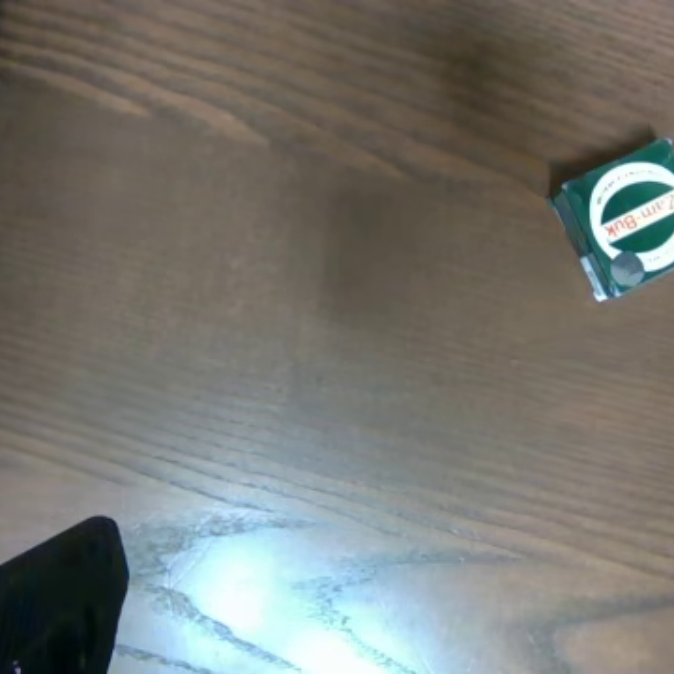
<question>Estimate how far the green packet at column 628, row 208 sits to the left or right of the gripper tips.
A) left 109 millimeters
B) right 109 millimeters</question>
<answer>B)</answer>
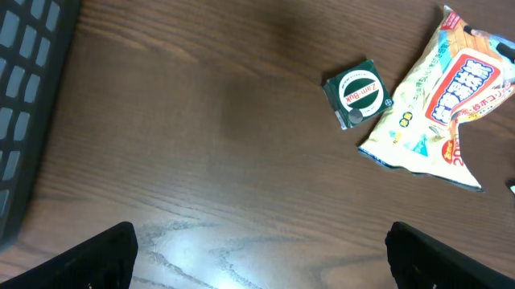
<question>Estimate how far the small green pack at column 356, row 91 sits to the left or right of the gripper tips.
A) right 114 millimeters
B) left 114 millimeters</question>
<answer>A)</answer>
